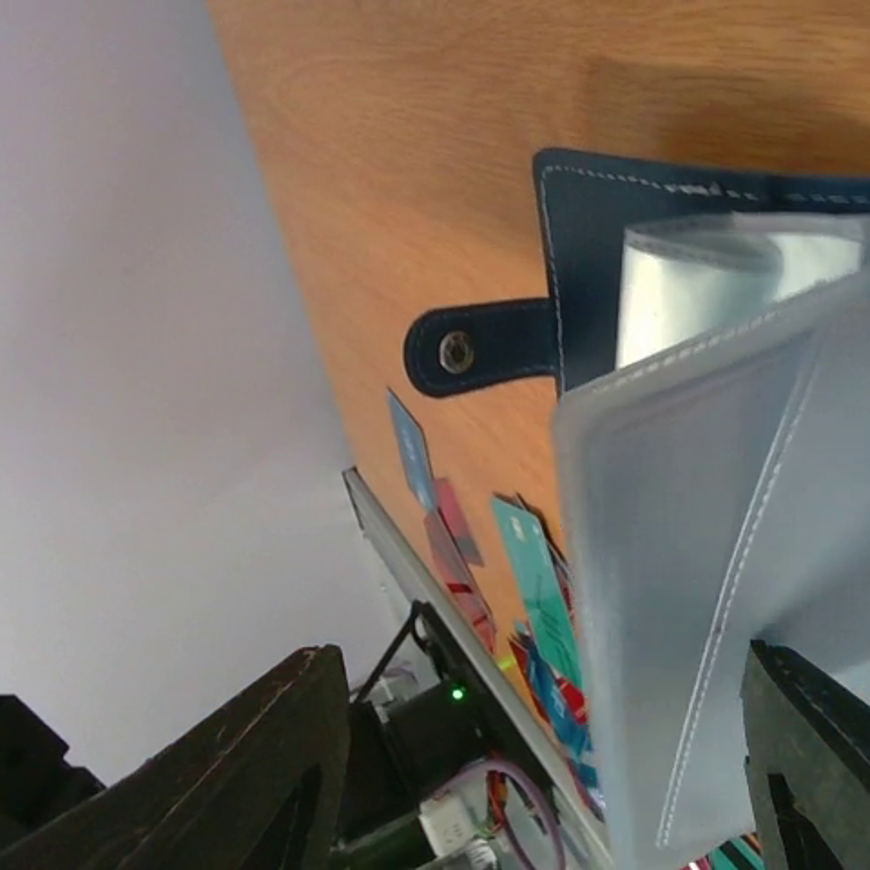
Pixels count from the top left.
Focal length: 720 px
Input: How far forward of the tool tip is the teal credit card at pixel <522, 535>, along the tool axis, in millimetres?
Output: 181
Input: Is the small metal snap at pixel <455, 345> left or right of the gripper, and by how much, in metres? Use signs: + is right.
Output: -0.021
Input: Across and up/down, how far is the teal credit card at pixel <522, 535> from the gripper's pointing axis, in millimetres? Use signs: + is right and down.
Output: (-10, 100)
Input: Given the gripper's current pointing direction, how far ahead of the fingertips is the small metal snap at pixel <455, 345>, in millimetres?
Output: 87
